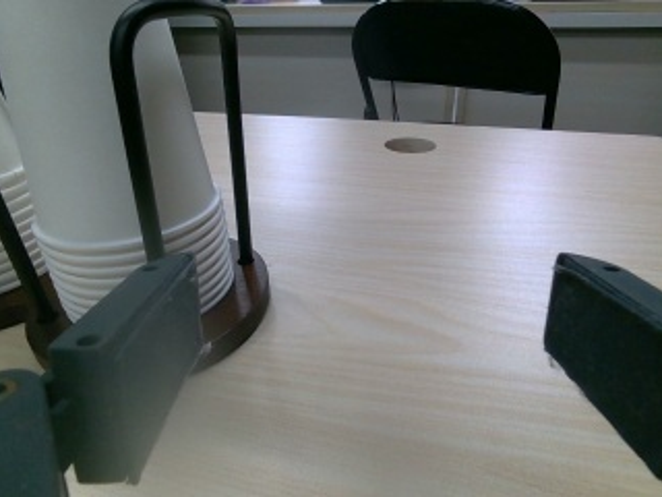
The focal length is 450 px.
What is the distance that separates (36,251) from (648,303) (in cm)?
24.6

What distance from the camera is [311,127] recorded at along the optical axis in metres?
0.49

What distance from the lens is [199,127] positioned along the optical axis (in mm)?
502

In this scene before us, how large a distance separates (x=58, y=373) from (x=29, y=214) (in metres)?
0.19

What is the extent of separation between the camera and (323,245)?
267 millimetres

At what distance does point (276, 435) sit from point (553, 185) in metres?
0.29

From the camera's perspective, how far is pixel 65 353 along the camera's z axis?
0.06 m

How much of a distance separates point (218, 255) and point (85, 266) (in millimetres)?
51

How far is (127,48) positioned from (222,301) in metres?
0.11

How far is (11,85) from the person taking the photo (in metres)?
0.14

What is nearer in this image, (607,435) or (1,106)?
(607,435)

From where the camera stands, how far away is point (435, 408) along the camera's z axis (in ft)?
0.53

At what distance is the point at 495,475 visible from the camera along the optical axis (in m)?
0.14

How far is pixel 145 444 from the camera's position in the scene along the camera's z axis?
0.07 m

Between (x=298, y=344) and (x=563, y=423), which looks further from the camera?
(x=298, y=344)

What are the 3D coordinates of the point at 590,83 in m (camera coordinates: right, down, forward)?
(0.776, -0.492, 1.330)

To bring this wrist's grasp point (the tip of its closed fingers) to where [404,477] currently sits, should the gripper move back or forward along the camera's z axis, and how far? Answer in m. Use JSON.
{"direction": "forward", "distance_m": 0.028}

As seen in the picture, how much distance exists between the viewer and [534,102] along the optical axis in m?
1.41

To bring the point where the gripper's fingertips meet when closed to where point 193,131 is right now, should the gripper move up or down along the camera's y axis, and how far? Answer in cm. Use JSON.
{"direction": "up", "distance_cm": 5.4}

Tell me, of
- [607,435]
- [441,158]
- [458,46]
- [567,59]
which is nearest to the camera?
[607,435]

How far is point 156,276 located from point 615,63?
1.57 m

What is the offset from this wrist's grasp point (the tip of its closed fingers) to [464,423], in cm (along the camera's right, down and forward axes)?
(3.7, 5.3, 4.5)

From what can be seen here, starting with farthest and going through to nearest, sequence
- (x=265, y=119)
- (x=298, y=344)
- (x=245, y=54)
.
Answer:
(x=245, y=54) → (x=265, y=119) → (x=298, y=344)

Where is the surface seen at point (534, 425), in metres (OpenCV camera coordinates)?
(0.071, 0.062, 0.156)

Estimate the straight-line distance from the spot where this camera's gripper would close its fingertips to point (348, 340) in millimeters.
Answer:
89

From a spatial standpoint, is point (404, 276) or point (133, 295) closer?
point (133, 295)

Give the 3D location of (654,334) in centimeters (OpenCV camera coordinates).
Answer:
(5.0, 1.3, 6.8)
